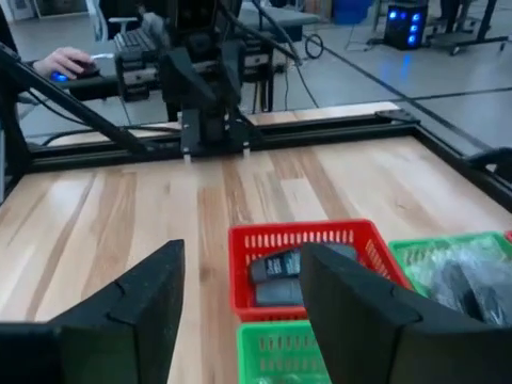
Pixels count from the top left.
**From the tips of the fingers, how far forward along the approach axis is the red basket @ column 257, row 240 (inches)? A rough figure will do. Reply in plain English.**
I'd say 10 inches.

**Tell me the gap between the fingertips and the green basket @ column 278, row 352. Give it in inches. A rough figure will do. Reply in plain English.**
My estimate: 8 inches.

**is the red basket @ column 257, row 240 left of the jaws
Reply YES or NO.**
NO

